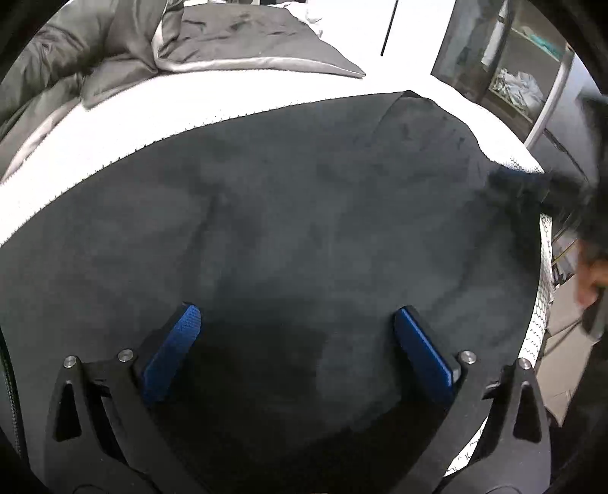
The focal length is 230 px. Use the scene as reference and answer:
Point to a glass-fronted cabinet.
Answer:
(512,68)

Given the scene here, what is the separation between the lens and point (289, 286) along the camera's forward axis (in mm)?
123

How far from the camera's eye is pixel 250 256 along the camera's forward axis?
12.9 cm

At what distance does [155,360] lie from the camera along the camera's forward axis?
0.07m

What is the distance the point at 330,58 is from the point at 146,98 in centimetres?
34.8

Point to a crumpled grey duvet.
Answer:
[227, 34]

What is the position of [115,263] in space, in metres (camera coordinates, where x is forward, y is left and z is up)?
(0.113, 0.113, -0.014)

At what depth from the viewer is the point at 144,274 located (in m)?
0.11

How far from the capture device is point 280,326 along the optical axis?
113 mm

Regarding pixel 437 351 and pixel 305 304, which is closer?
pixel 437 351

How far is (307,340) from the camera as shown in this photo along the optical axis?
0.11 metres

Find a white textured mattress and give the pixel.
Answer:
(113, 125)

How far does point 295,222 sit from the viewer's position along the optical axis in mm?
144

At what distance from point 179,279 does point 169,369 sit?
5.4 cm

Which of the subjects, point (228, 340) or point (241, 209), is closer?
point (228, 340)

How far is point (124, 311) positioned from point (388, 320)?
0.15m

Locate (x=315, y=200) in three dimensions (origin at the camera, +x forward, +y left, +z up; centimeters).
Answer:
(15.5, -1.0, 2.7)

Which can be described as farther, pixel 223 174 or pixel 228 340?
pixel 223 174

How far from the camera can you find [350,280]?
127 millimetres
